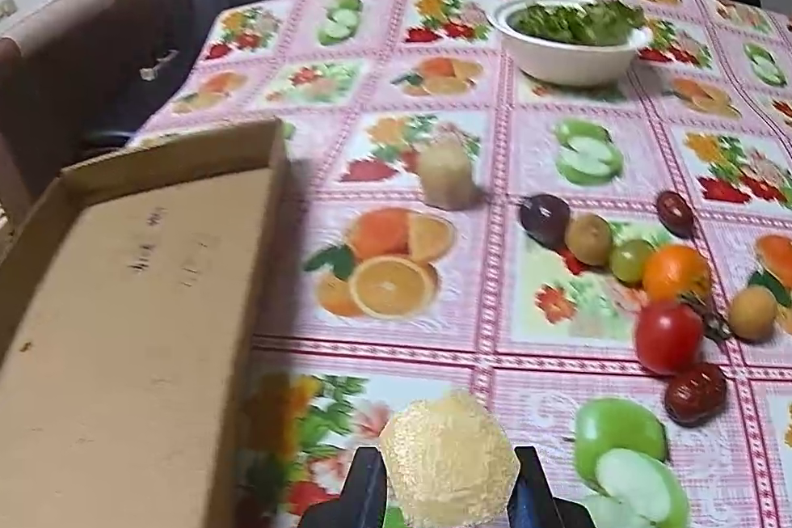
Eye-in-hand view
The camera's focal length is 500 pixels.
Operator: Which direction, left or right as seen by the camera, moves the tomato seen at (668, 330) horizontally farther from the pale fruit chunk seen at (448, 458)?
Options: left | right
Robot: right
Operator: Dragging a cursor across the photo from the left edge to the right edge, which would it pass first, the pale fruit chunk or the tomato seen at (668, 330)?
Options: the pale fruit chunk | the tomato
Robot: the pale fruit chunk
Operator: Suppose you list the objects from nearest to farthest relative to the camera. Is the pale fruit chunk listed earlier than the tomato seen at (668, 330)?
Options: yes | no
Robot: yes
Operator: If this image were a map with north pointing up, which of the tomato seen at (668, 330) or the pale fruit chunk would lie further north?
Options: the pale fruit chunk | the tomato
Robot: the tomato
